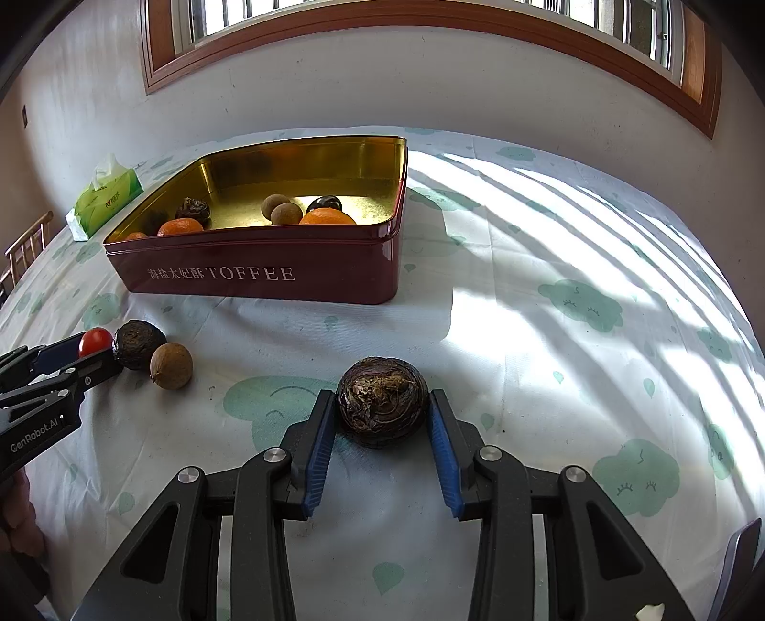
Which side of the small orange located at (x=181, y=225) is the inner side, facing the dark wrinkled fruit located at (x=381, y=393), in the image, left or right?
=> Right
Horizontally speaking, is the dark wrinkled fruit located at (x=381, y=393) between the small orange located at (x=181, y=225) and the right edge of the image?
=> Yes
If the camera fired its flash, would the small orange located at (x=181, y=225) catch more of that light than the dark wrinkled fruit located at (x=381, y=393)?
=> No
